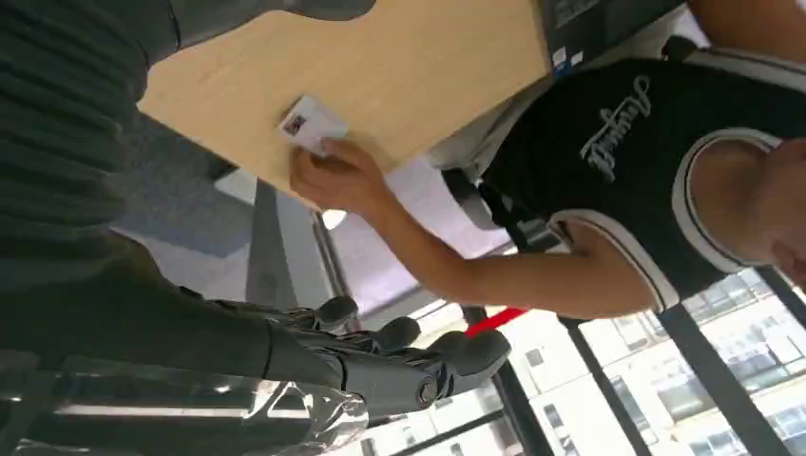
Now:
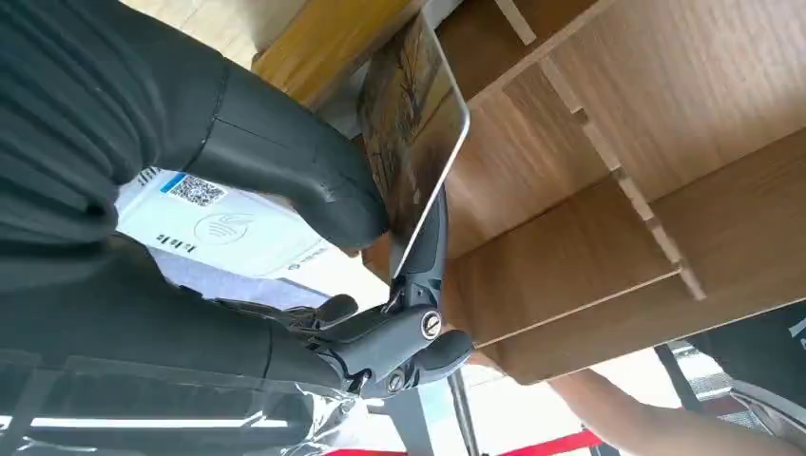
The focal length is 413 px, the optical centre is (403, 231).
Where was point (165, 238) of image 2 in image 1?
out of view
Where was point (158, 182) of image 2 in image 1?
out of view
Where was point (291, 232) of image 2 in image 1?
out of view
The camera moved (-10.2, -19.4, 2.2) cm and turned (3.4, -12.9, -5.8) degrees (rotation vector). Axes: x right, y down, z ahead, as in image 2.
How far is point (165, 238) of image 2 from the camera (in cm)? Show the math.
In image 1: out of view, so can't triangulate
Estimated depth ~ 23.9 cm
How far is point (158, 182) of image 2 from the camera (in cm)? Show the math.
In image 1: out of view, so can't triangulate
Estimated depth ~ 20.2 cm
